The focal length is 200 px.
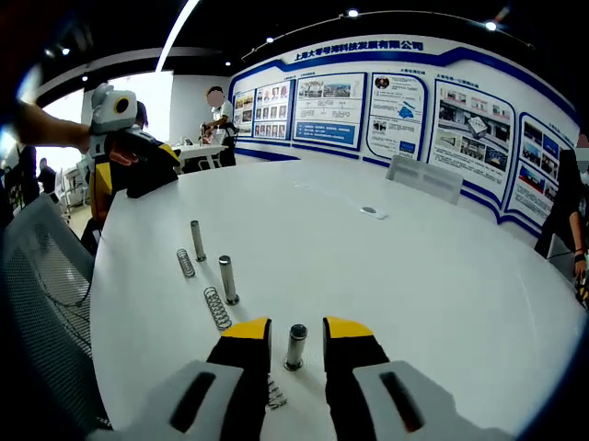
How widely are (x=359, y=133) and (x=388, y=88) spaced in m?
0.70

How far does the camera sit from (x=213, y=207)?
41.6 cm

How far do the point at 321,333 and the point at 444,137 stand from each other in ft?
7.02

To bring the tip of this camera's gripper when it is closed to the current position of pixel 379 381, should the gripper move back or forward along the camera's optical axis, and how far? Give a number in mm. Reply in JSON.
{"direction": "back", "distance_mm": 86}

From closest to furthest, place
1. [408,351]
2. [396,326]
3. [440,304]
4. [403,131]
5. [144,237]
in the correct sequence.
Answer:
[408,351], [396,326], [440,304], [144,237], [403,131]

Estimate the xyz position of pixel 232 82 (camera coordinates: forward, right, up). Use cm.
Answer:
(356.2, -160.3, 353.1)

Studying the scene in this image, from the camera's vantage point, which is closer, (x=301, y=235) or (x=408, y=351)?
(x=408, y=351)

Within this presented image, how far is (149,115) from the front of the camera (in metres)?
2.69

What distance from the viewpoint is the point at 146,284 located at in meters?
0.19

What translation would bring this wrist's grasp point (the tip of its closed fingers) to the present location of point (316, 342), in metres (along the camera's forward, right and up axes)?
(0.033, 0.013, -0.047)

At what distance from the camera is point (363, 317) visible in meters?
0.19

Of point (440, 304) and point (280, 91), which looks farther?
point (280, 91)

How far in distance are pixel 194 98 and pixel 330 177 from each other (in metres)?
4.47

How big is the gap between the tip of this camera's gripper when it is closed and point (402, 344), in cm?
12.2

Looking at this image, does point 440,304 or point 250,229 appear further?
point 250,229

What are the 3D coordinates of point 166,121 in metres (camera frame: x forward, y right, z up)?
(3.043, -2.879, 2.297)

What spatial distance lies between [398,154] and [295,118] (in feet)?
5.50

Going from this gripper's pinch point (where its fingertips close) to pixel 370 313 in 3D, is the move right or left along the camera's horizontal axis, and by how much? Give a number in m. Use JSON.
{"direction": "right", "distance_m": 0.077}

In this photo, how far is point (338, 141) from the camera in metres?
2.32

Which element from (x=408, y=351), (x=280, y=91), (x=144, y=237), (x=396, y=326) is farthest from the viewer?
(x=280, y=91)

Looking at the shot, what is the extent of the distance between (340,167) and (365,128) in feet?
4.40

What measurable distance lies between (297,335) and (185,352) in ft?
0.37

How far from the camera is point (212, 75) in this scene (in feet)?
10.68

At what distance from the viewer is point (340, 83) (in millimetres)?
1956

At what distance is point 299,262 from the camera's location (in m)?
0.27

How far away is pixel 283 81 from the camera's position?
8.421 feet

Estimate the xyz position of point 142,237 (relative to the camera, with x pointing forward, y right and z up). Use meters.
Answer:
(0.276, -0.291, -0.020)
